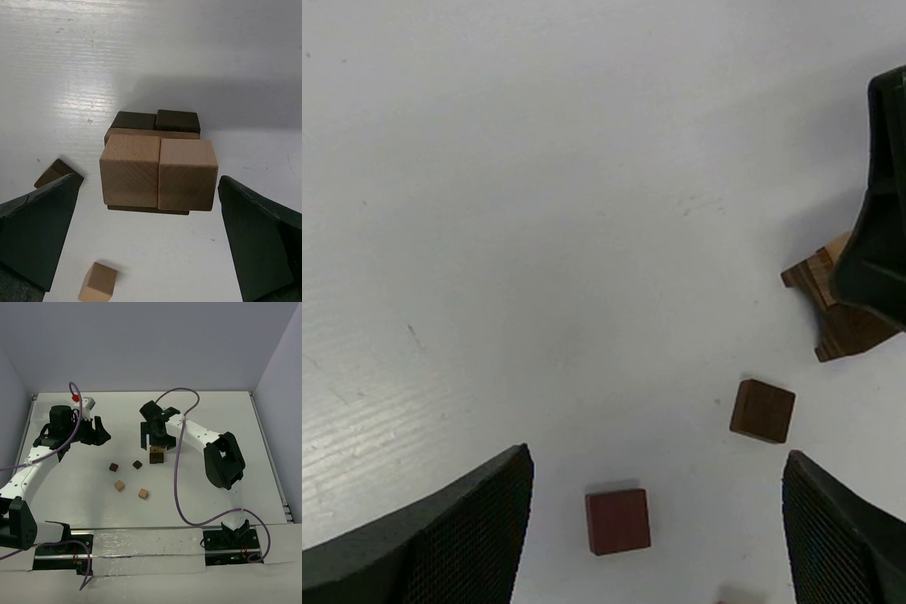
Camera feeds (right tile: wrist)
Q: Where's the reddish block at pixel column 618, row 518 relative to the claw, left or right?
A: left
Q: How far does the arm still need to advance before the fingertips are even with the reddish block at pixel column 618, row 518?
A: roughly 65 mm
